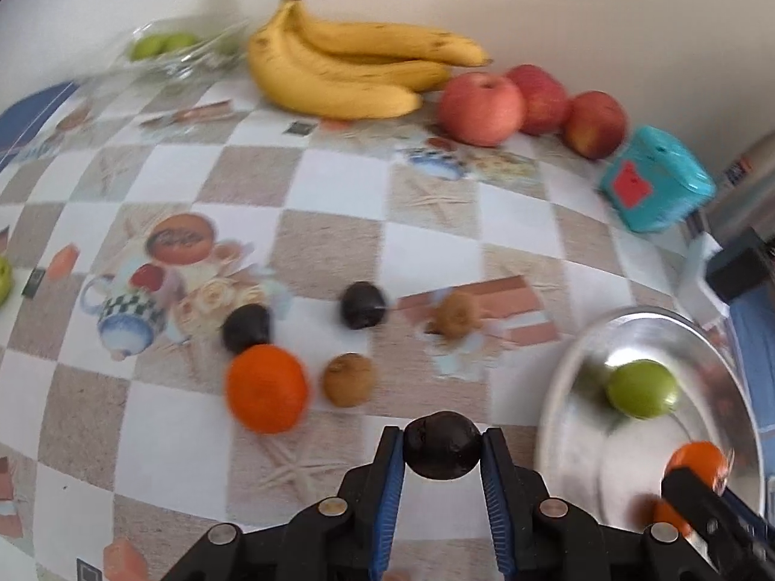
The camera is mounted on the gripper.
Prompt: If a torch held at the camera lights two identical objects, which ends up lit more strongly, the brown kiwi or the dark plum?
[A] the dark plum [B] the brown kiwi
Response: [A] the dark plum

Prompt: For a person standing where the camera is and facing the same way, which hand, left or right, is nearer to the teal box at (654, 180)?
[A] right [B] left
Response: [A] right

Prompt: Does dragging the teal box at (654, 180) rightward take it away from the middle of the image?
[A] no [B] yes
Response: [B] yes

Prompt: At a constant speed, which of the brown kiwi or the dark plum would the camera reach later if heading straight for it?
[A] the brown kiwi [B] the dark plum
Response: [A] the brown kiwi

